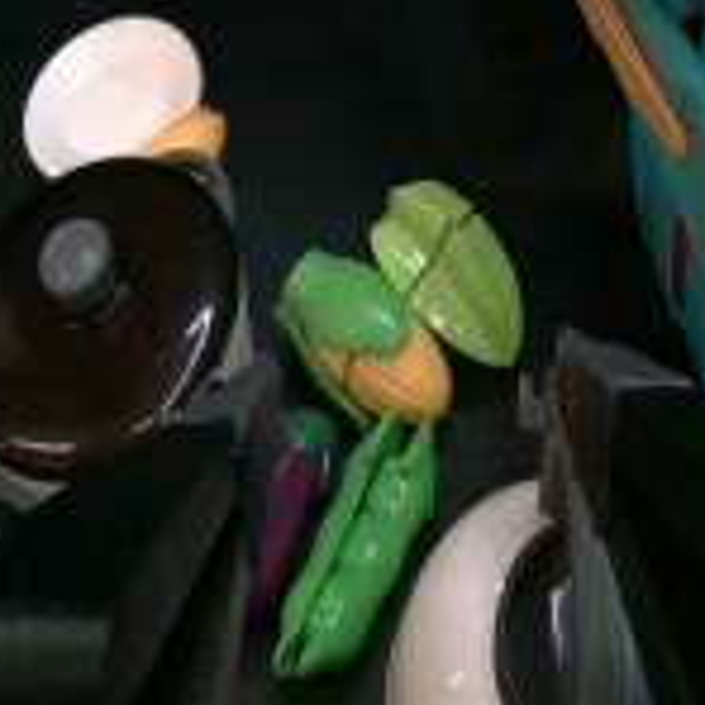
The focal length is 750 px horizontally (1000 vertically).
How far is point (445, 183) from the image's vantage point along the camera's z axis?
38.6 centimetres

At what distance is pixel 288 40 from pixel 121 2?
12.0cm

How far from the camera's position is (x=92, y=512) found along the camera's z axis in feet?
0.301

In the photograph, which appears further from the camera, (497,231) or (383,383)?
(497,231)

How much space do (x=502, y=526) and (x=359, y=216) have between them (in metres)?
0.167

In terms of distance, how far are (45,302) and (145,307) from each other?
0.037 m

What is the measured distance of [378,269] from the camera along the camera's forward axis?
0.330 metres

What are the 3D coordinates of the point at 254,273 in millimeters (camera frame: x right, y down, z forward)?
(-48, -30, 375)

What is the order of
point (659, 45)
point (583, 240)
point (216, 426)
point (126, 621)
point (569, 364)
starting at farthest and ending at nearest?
1. point (583, 240)
2. point (659, 45)
3. point (569, 364)
4. point (216, 426)
5. point (126, 621)

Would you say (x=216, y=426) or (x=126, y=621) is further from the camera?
(x=216, y=426)

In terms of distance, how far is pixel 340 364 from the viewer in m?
0.315

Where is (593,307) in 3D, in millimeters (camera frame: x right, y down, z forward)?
(113, -16, 346)

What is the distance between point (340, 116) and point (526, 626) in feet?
0.842

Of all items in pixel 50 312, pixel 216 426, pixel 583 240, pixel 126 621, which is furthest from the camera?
pixel 583 240

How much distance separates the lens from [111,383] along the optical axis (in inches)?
10.90

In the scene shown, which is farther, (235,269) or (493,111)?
(493,111)

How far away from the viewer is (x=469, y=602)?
0.806 feet

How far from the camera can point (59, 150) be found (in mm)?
422

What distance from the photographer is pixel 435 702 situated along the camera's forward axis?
23.8cm

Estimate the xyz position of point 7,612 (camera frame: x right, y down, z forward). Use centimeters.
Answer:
(-3.4, 1.9, 7.6)

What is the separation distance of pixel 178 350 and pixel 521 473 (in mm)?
145

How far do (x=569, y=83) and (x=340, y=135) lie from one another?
12.9 centimetres

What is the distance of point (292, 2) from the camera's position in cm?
45.9
